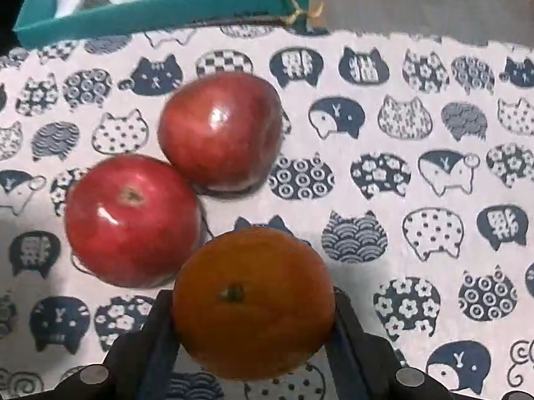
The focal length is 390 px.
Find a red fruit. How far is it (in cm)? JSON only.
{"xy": [132, 217], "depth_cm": 17.3}
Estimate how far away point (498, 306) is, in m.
0.194
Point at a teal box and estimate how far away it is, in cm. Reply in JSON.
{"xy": [255, 0], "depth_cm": 38.4}
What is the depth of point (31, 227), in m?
0.230
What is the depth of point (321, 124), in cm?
26.2
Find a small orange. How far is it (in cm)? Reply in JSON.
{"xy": [255, 297], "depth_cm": 8.9}
